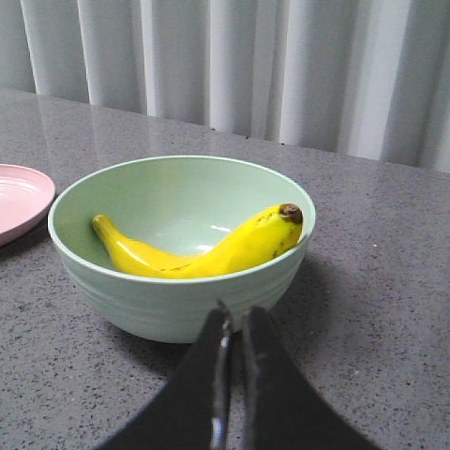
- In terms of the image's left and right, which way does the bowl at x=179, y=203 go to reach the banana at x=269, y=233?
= right
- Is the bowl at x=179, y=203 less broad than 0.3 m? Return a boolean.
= True
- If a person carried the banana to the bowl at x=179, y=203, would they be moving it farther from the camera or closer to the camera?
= farther
